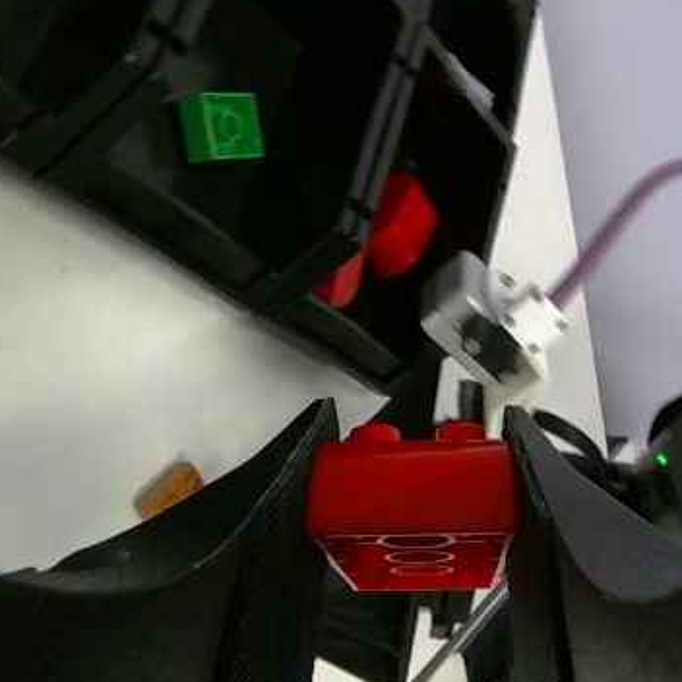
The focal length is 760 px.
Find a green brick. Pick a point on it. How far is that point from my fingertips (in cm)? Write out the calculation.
Where the fingertips would meet: pixel (418, 414), depth ≈ 14.9 cm
Green brick: pixel (221, 121), depth ≈ 36.9 cm
Ahead = object depth - fingertip depth = 36.9 - 14.9 = 22.0 cm
Right of the fingertips ≈ -10.5 cm
Down from the fingertips ≈ -11.7 cm
Distance = sqrt(ahead^2 + right^2 + down^2) = sqrt(22.0^2 + (-10.5)^2 + (-11.7)^2) = 27.0 cm
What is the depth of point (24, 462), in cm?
30.7
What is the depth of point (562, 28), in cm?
76.8
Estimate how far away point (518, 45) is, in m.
0.54
